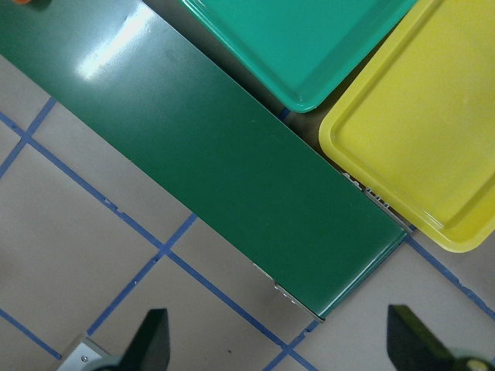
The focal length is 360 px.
Your fingertips get to the long dark-green conveyor belt at (109, 58) if you move the hand 17.0 centimeters to the left, 17.3 centimeters up and 26.4 centimeters forward.
